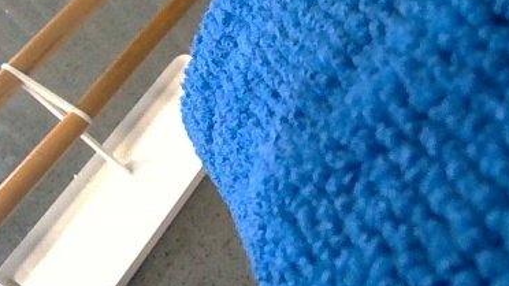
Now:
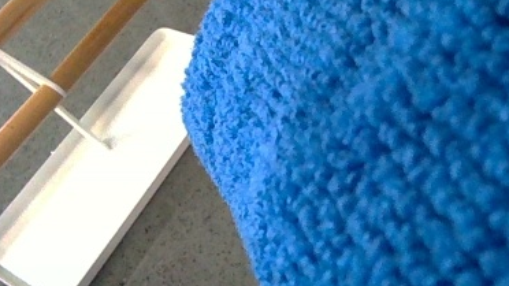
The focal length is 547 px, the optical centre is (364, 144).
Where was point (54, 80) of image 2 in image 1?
[80, 107]
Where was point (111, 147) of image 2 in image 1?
[132, 171]
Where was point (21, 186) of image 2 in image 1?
[44, 210]
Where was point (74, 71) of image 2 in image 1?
[100, 99]
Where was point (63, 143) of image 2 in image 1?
[86, 167]
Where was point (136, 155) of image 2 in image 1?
[156, 179]
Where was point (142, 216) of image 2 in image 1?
[163, 240]
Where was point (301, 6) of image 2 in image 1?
moved
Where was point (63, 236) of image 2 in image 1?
[85, 259]
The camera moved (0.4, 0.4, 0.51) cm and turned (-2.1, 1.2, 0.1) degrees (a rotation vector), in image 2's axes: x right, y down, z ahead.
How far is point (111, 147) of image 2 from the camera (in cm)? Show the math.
Same point in image 1: (132, 171)
Lens distortion: small
With the camera's turn undone = (132, 171) rotated by (2.1, -1.2, -0.1) degrees = (119, 152)
Parallax in x = 119 - 111 = 8 px, too small to triangulate
Depth ≈ 42.8 cm
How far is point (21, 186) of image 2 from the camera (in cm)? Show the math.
Same point in image 1: (44, 210)
Lens distortion: small
With the camera's turn undone = (44, 210) rotated by (2.1, -1.2, -0.1) degrees = (30, 191)
Parallax in x = 30 - 21 = 9 px, too small to triangulate
Depth ≈ 43.0 cm
